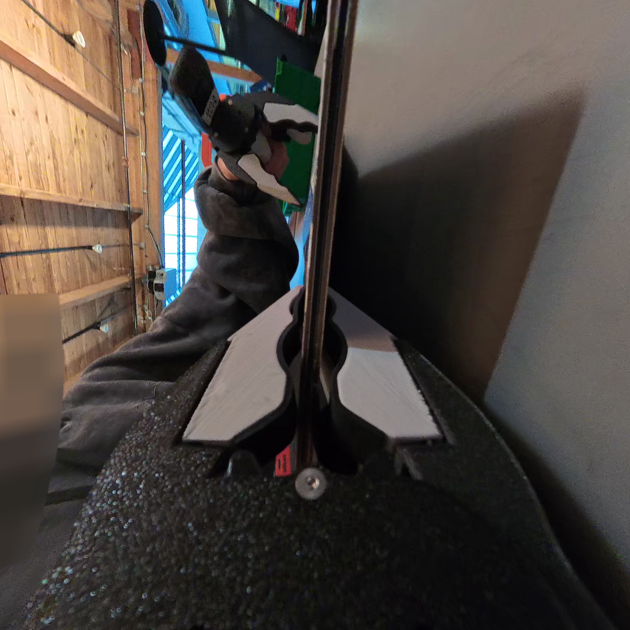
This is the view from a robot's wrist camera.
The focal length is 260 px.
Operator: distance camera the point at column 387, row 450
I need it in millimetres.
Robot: Approximately 63 mm.
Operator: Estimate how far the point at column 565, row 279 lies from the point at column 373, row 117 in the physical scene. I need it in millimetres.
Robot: Approximately 230 mm.
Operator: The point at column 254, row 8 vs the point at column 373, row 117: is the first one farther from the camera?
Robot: Yes.
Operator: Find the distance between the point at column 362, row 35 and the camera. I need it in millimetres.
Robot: Approximately 289 mm.
